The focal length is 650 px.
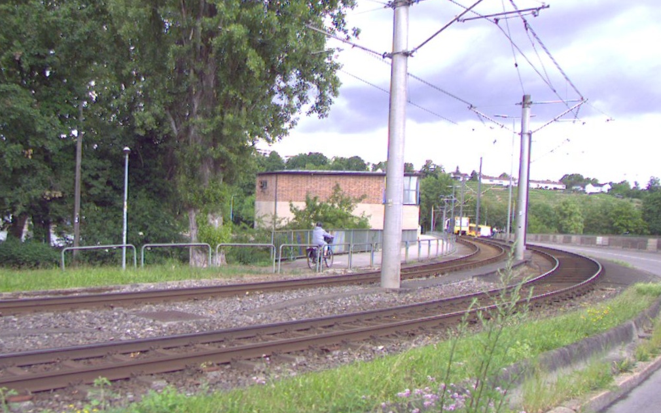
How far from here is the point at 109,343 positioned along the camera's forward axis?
736cm

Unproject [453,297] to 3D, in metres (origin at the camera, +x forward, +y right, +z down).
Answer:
(14.60, 2.55, 1.88)

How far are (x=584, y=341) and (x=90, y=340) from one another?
581 centimetres

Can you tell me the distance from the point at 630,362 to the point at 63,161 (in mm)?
19800

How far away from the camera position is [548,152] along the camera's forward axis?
41.5 m

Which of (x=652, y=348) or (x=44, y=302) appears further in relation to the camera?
(x=44, y=302)

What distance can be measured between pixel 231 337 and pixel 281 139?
694 inches

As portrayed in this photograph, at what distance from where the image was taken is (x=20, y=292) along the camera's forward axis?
12.0 meters

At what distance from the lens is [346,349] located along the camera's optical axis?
7.86 meters

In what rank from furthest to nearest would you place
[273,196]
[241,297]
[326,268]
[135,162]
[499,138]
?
[273,196] → [499,138] → [135,162] → [326,268] → [241,297]

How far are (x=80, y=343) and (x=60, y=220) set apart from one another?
19.7m

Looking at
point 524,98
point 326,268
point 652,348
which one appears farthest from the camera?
point 524,98

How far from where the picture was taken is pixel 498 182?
82.7 metres

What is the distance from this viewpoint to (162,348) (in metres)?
7.72

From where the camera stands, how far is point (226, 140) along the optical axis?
20673 mm

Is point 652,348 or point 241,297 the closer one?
point 652,348

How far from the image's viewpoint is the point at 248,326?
30.2 feet

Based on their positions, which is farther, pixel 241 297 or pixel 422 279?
pixel 422 279

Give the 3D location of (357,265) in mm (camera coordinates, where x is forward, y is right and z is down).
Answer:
(24617, 919, 2093)

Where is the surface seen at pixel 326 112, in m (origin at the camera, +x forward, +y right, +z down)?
(23.73, -0.19, -3.20)

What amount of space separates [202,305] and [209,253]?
10136mm

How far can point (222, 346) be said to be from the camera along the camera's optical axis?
8.02m

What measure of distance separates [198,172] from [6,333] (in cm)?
1360
